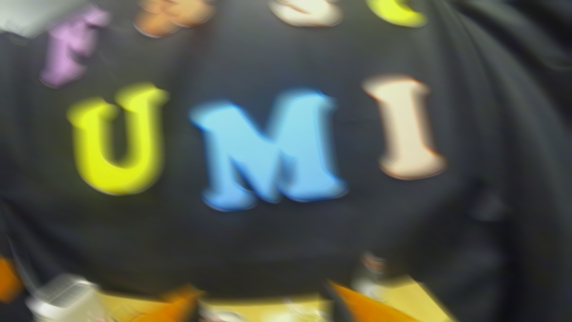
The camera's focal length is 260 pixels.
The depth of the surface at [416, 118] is 647 mm.
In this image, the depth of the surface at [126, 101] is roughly 616 mm.
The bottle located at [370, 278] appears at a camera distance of 501 mm.
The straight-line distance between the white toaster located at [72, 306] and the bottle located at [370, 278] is 727 mm.
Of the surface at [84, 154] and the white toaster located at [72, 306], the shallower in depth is the white toaster located at [72, 306].
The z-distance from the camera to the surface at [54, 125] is 575 mm.
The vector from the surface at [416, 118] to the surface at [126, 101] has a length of 811 mm.
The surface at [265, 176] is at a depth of 636 mm.
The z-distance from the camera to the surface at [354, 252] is 649 mm.
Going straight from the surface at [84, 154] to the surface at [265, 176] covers 549 mm.
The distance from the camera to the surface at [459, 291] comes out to 621 mm.
